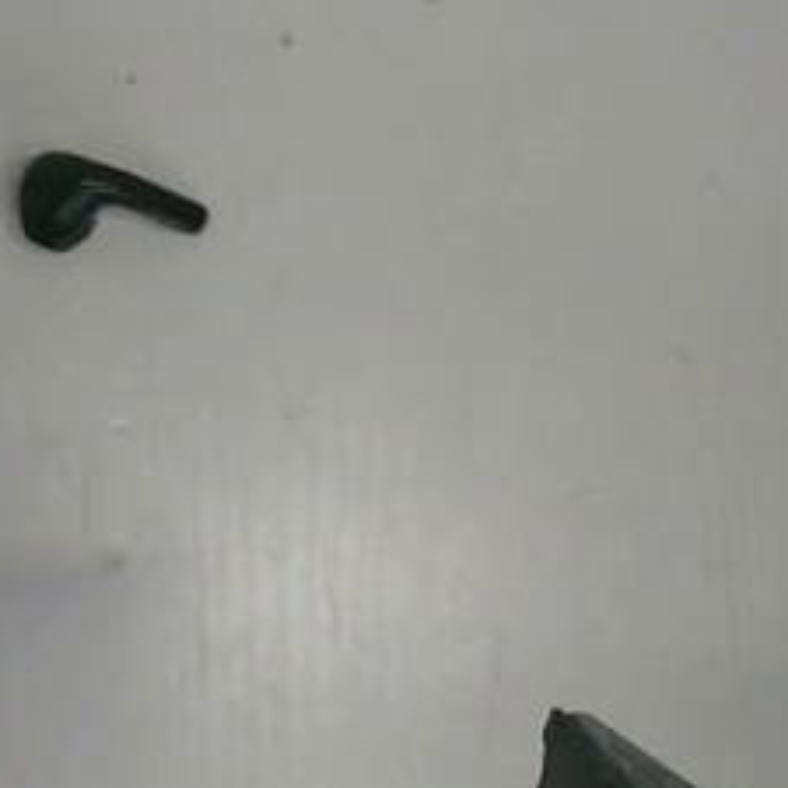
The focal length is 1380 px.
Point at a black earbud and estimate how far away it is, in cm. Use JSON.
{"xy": [64, 190], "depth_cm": 22.7}
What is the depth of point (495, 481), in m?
0.261
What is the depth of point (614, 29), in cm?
26.1
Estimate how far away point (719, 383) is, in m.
0.273
